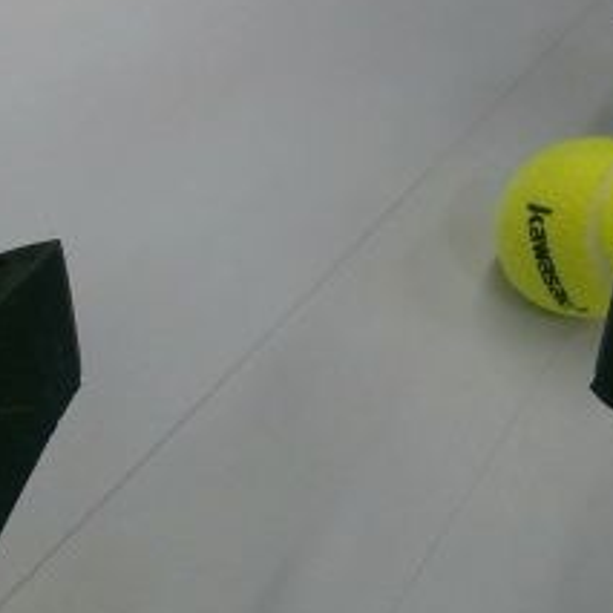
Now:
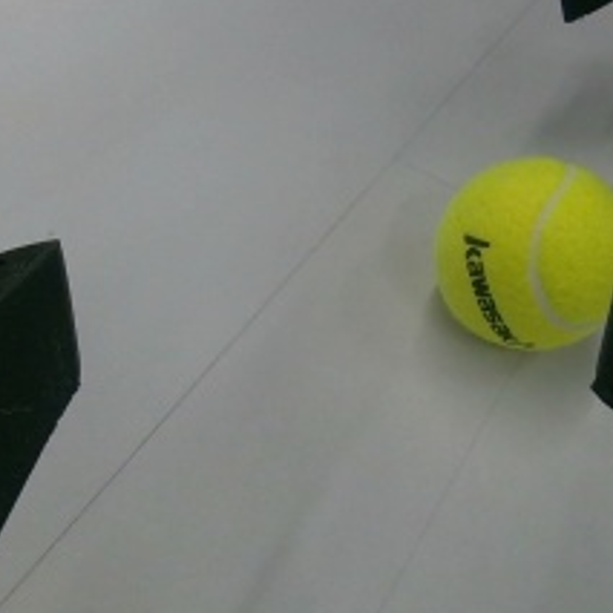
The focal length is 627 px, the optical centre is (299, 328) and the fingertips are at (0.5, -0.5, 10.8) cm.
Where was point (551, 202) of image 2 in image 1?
[611, 174]
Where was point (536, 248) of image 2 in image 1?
[596, 215]
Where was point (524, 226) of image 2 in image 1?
[586, 194]
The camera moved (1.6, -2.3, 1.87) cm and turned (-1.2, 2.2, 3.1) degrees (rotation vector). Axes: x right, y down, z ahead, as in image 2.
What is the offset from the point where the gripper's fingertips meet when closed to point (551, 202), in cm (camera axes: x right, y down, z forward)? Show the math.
Match in image 1: (611, 174)
Lens distortion: small
With the camera's turn undone = (611, 174) rotated by (1.2, -2.2, -3.1) degrees = (574, 147)
Parallax in y = 147 - 202 = -55 px
Pixels from centre = 147 - 328 = -181 px
Depth = (focal length * move down - pixels from centre * move ahead) / parallax = (627 * (-2.3) - (-181) * 1.87) / (-55) = (-1442.1 - (-338.47)) / (-55) = -1103.63 / (-55) = 20.1 cm
Right of the camera = (x - centre x) * depth / focal length = (551 - 299) * 20.1 / 627 = 8.1 cm
Down from the camera = (y - centre y) * depth / focal length = (202 - 328) * 20.1 / 627 = -4.0 cm
Offset = (right, down, depth) - fingertips = (8.1, -4.0, 20.1) - (0.5, -0.5, 10.8) = (7.6, -3.5, 9.3) cm
Would the fingertips close on that exact spot? no
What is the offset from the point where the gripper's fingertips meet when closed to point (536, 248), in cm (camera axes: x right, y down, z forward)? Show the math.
Match in image 1: (596, 215)
Lens distortion: small
With the camera's turn undone = (596, 215) rotated by (1.2, -2.2, -3.1) degrees = (561, 188)
Parallax in y = 188 - 248 = -60 px
Pixels from centre = 188 - 328 = -140 px
Depth = (focal length * move down - pixels from centre * move ahead) / parallax = (627 * (-2.3) - (-140) * 1.87) / (-60) = (-1442.1 - (-261.8)) / (-60) = -1180.3 / (-60) = 19.7 cm
Right of the camera = (x - centre x) * depth / focal length = (536 - 299) * 19.7 / 627 = 7.4 cm
Down from the camera = (y - centre y) * depth / focal length = (248 - 328) * 19.7 / 627 = -2.5 cm
Offset = (right, down, depth) - fingertips = (7.4, -2.5, 19.7) - (0.5, -0.5, 10.8) = (6.9, -2.0, 8.9) cm
Would the fingertips close on that exact spot? no
